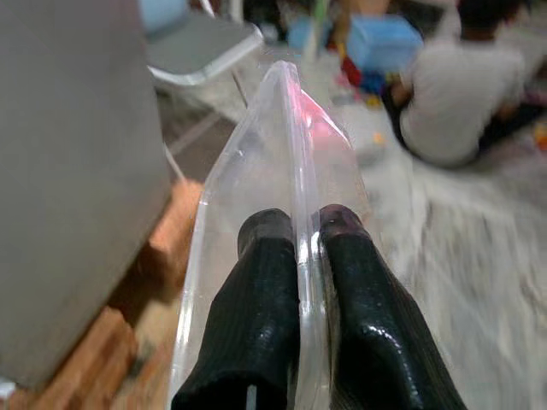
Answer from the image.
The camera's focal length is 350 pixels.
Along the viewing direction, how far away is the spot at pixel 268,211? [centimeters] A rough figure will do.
9cm

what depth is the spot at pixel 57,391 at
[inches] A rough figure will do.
22in

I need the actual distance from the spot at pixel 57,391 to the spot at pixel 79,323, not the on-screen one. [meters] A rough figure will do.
0.11m

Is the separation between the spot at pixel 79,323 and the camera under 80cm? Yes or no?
yes

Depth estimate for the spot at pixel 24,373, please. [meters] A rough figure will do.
0.49m

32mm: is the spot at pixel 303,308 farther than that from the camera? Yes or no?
yes

